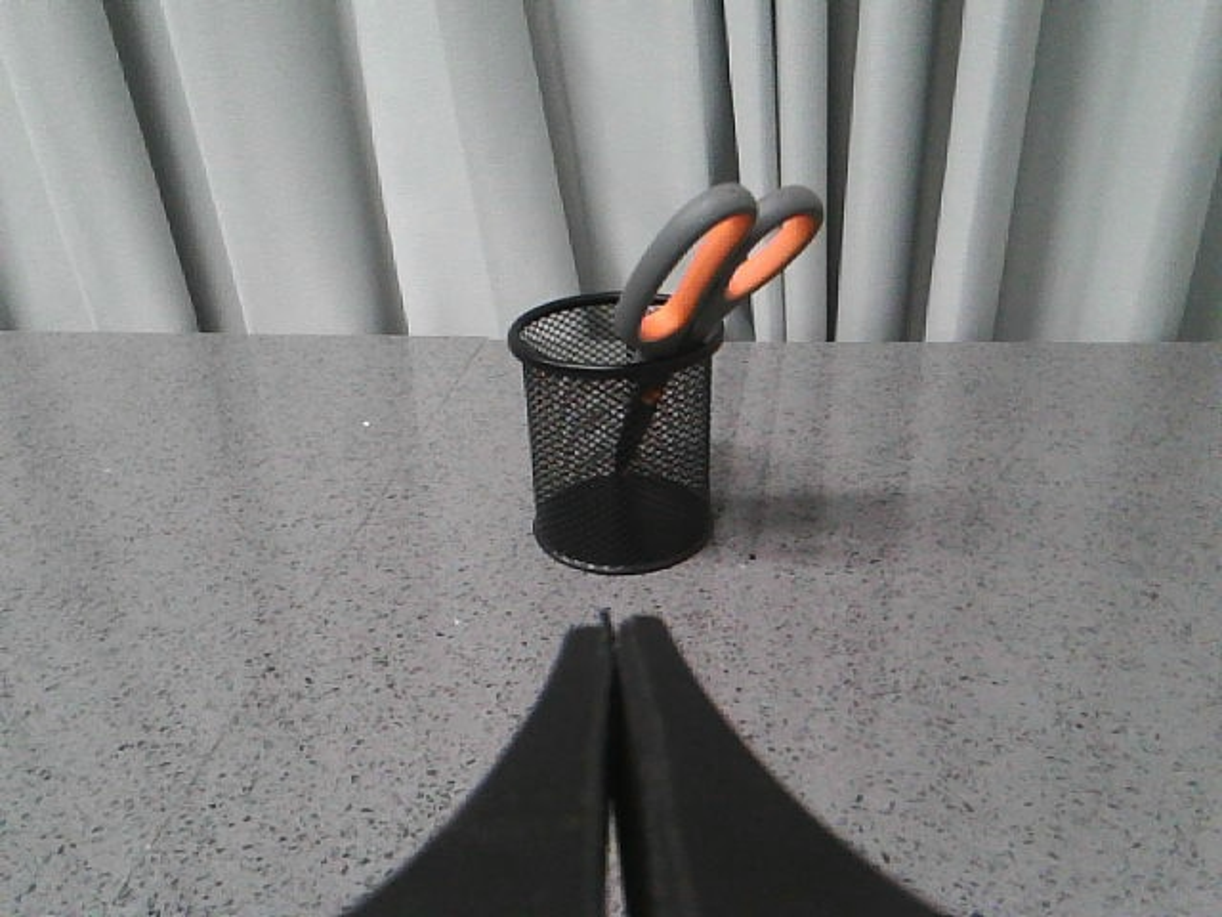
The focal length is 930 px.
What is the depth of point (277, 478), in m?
0.478
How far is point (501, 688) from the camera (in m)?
0.334
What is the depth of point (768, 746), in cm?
30.6
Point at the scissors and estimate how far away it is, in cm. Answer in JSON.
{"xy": [722, 218], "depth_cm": 28.6}
